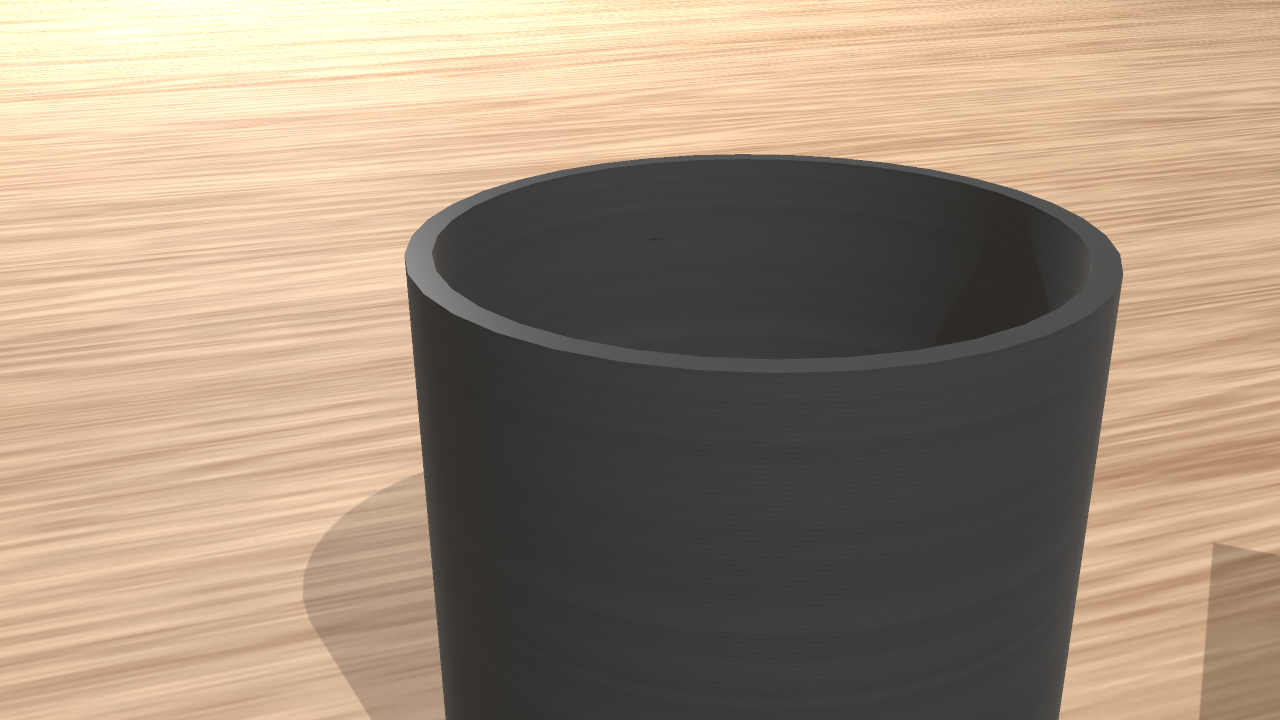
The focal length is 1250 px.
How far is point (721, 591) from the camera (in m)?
0.12
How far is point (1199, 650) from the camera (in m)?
0.20
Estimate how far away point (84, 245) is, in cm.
40.5
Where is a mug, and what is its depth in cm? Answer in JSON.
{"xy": [758, 471], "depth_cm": 11.1}
